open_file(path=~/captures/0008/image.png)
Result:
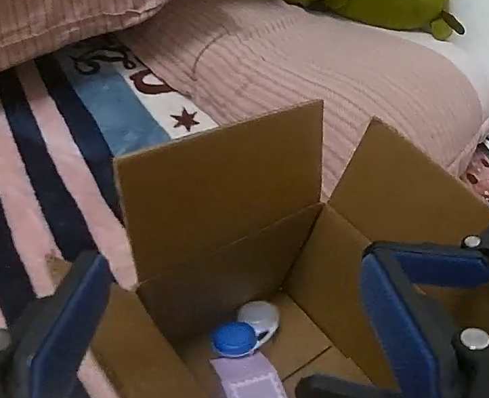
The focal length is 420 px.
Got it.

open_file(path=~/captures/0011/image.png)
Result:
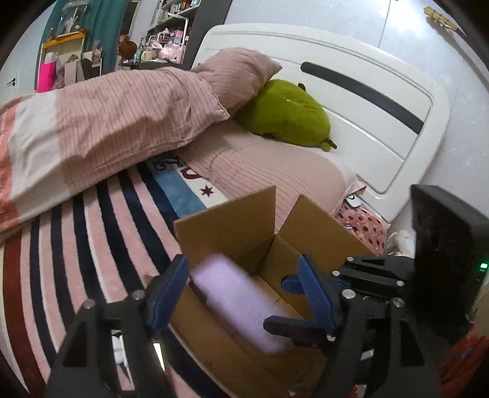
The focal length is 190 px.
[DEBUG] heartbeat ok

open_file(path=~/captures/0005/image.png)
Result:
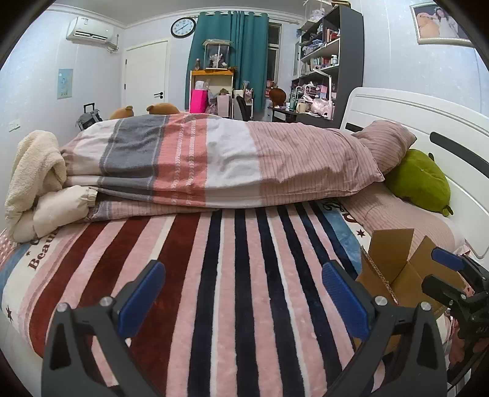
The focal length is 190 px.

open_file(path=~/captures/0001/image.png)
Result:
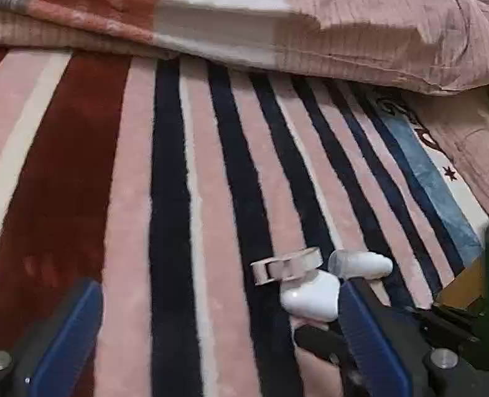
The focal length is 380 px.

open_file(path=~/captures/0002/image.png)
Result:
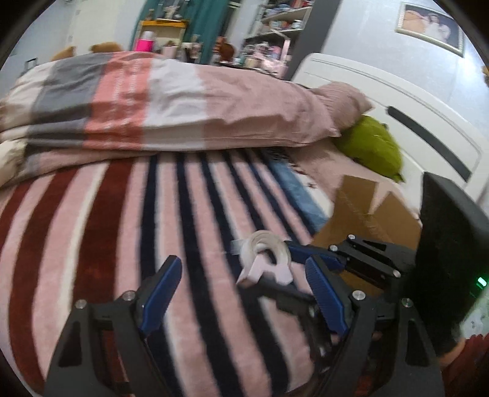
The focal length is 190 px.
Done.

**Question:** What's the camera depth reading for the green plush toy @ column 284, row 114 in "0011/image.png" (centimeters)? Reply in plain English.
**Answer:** I'd estimate 52.4 centimeters.

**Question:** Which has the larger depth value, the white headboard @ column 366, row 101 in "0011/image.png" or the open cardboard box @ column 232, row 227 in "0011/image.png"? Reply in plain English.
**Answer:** That's the white headboard.

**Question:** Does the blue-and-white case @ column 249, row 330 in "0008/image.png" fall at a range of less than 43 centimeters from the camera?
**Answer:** yes

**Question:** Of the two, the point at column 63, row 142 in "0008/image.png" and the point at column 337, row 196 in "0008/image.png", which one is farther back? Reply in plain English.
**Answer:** Looks like the point at column 63, row 142 in "0008/image.png".

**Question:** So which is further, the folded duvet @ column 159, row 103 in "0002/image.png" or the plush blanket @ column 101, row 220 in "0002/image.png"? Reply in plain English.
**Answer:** The folded duvet is deeper.

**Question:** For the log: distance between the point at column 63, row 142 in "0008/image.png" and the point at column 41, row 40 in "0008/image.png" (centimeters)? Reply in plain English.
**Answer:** That's roughly 12.0 centimeters.

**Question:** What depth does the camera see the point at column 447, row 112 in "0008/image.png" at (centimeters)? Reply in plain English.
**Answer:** The depth is 43.7 centimeters.

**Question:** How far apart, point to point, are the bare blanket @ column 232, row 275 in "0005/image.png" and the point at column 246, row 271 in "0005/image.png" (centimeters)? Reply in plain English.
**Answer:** Close to 3.2 centimeters.

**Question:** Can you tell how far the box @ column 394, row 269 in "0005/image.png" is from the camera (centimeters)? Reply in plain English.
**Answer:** The box @ column 394, row 269 in "0005/image.png" sits about 27.3 centimeters away.

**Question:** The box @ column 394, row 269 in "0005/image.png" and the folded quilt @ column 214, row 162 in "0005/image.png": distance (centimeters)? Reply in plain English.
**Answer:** Straight line: 54.9 centimeters.

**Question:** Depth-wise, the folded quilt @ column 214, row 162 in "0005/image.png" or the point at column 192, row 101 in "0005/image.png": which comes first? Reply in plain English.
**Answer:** Closer: the folded quilt @ column 214, row 162 in "0005/image.png"

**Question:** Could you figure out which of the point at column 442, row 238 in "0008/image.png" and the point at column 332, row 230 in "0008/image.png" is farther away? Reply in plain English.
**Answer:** The point at column 332, row 230 in "0008/image.png", by depth.

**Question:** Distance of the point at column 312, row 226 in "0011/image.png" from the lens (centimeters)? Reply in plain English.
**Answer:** It's about 21.6 centimeters away.

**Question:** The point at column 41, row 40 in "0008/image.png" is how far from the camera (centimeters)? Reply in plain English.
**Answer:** 40.1 centimeters or so.

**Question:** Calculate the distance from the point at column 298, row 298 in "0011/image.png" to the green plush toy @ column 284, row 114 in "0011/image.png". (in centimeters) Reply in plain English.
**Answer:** Roughly 50.9 centimeters.

